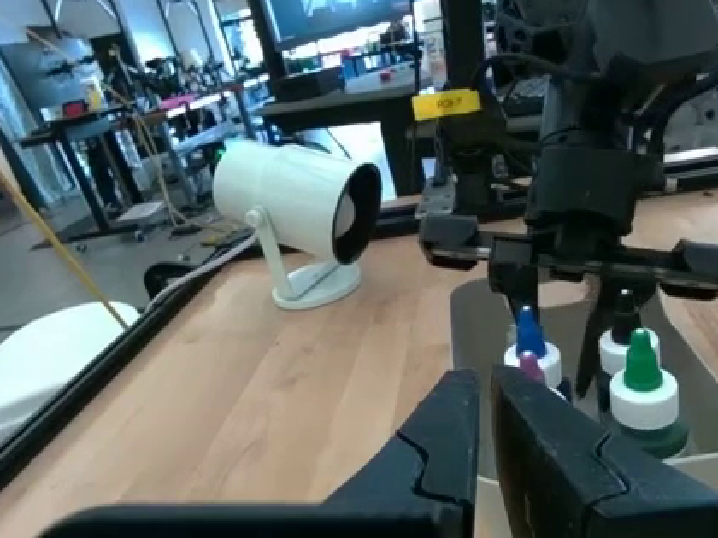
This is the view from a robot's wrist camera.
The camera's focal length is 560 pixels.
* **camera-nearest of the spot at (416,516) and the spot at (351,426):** the spot at (416,516)
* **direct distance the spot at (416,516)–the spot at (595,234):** 27 centimeters
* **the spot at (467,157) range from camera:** 72 centimeters
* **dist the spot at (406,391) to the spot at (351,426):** 5 centimeters
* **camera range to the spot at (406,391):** 44 centimeters
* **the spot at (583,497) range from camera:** 6 centimeters
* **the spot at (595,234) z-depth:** 28 centimeters
